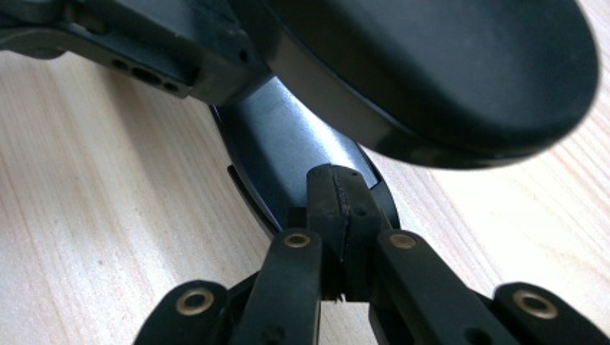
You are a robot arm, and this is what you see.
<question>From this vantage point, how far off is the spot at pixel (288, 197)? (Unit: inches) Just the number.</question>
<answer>4.0</answer>
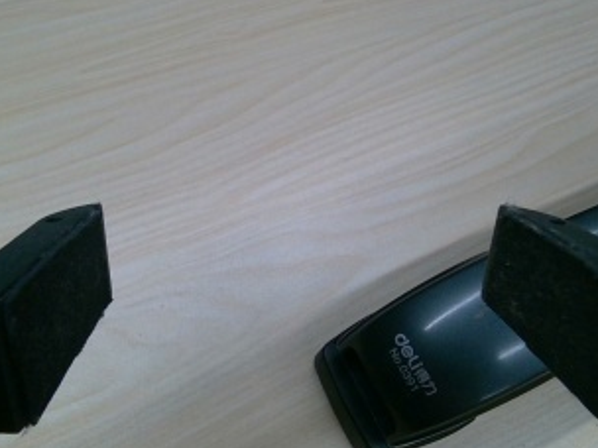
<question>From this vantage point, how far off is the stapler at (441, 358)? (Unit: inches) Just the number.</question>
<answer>6.0</answer>
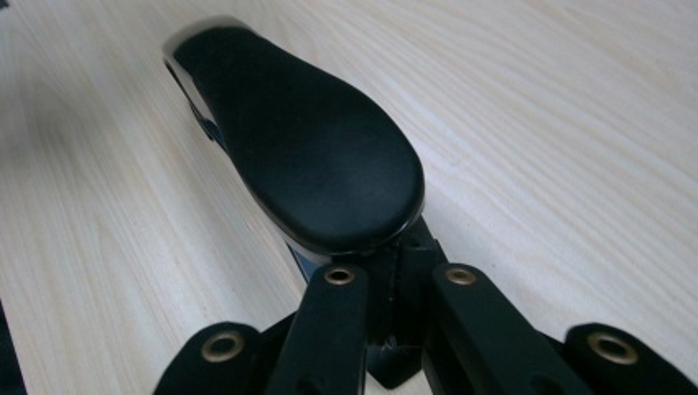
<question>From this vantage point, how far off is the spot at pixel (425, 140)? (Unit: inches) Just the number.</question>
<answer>9.2</answer>
